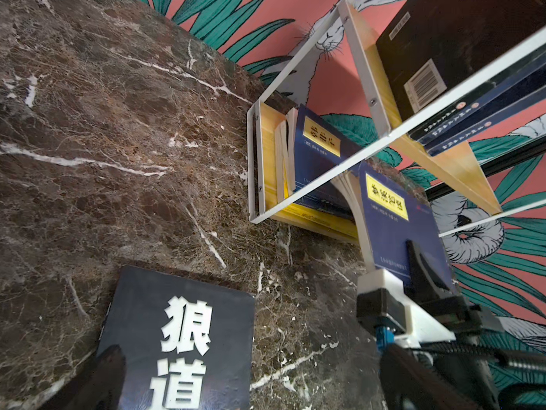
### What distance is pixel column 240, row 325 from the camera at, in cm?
27.7 cm

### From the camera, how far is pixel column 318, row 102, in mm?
621 mm

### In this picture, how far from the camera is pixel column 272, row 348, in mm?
316 mm

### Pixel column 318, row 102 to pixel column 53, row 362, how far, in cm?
61.3 cm

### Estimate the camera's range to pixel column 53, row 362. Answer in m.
0.187 m

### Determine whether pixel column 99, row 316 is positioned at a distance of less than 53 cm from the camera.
yes

